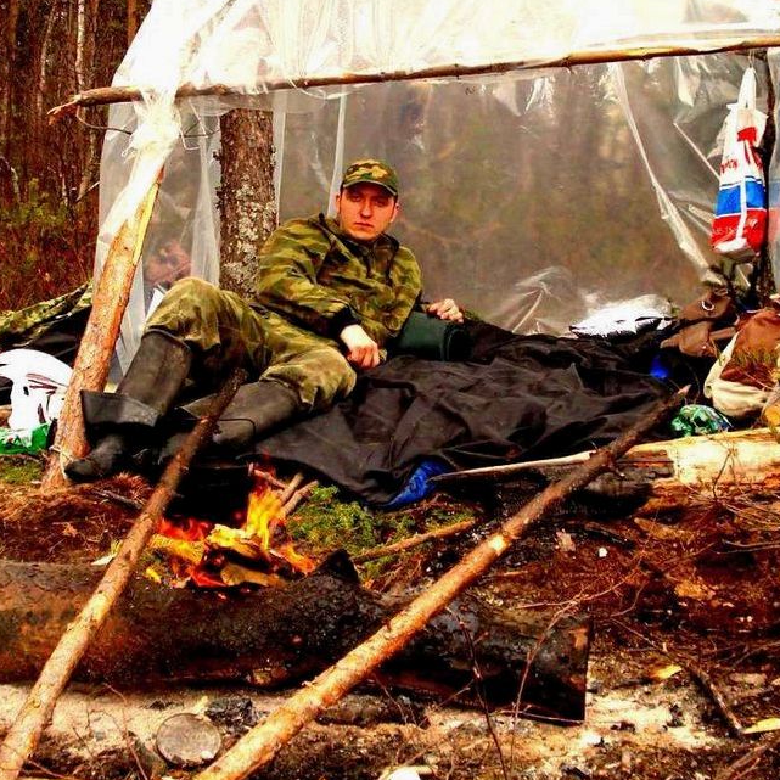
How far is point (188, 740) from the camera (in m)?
2.096
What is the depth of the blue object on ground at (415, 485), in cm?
372.1
